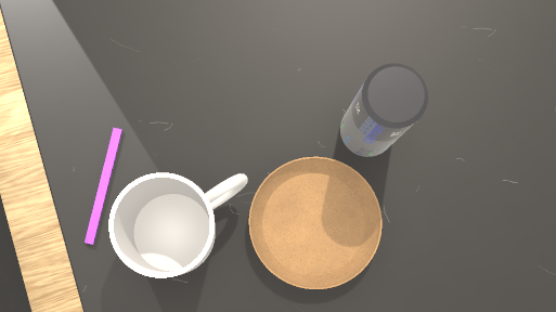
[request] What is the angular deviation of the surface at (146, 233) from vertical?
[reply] ~90°
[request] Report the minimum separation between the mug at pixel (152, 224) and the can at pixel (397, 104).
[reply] ~0.102 m
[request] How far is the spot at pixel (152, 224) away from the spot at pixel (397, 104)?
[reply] ~0.260 m
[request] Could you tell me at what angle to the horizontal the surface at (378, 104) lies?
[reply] ~0°
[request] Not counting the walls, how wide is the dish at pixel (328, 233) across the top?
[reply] ~0.122 m
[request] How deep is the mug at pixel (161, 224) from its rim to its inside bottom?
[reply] ~0.088 m
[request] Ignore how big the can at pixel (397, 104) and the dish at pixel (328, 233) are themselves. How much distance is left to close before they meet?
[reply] ~0.017 m
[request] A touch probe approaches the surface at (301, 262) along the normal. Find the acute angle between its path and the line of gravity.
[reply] ~0°
